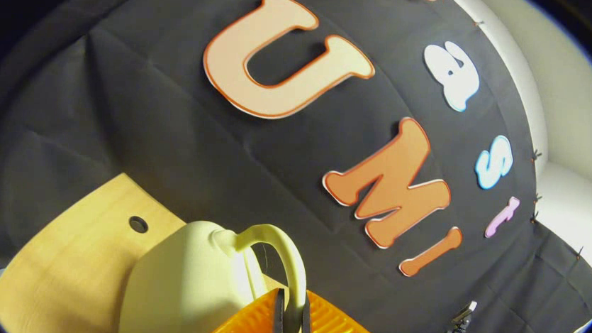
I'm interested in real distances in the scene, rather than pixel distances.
Q1. Please compute the straight-line distance between point (161, 122) and point (219, 157).
A1. Looks like 7.5 inches.

Q2. How far is point (190, 190) from me, looking through this camera?
A2. Roughly 23.2 inches from the viewpoint.

Q3. Guess how far point (219, 157) is from the lens.
A3. Roughly 22.1 inches.

Q4. depth from camera for point (208, 218)
A4. It's roughly 25.0 inches from the lens.

